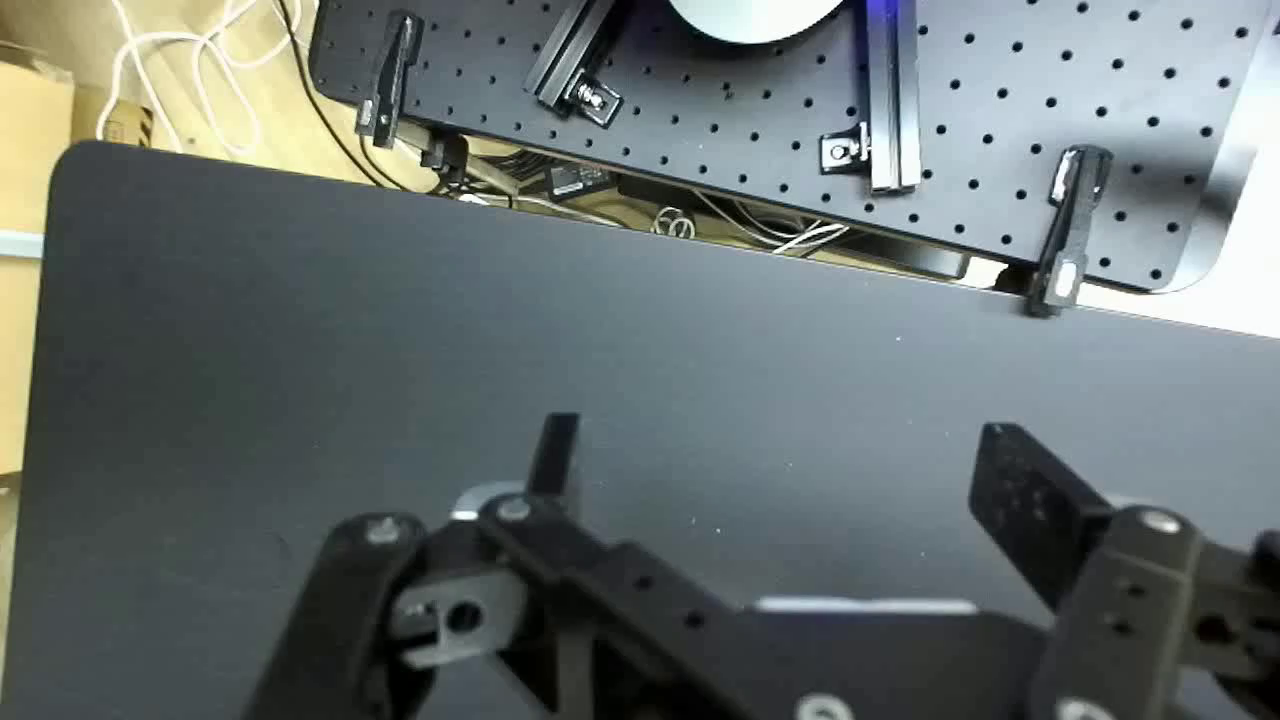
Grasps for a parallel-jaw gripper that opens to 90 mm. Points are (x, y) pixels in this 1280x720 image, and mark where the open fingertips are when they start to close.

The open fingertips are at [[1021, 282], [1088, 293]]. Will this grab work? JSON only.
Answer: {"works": true}

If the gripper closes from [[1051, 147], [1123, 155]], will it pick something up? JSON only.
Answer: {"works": false, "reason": "off_balance"}

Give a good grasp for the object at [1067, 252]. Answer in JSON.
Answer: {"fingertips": [[1033, 223], [1104, 233]]}

